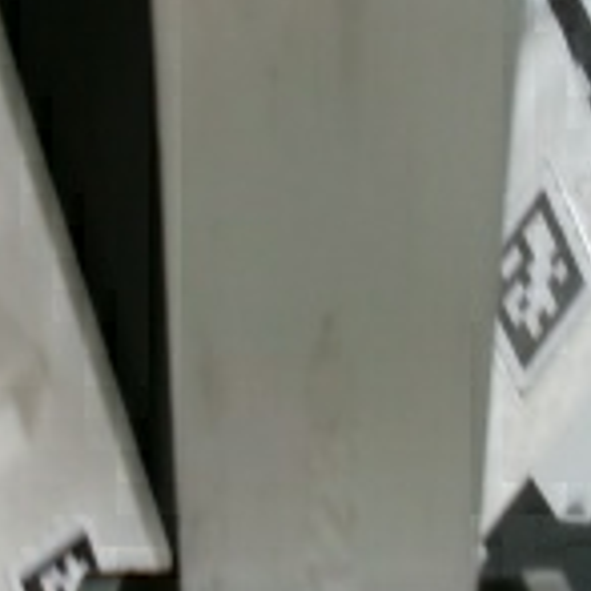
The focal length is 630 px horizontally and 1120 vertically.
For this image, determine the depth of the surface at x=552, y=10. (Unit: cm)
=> approx. 16.6 centimeters
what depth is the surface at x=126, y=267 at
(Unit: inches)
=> approx. 6.7 inches
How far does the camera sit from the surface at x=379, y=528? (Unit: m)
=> approx. 0.067 meters
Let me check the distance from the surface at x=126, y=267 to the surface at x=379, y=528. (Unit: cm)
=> approx. 11.8 centimeters
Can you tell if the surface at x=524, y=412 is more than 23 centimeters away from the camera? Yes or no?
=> no
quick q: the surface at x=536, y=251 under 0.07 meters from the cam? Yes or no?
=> no
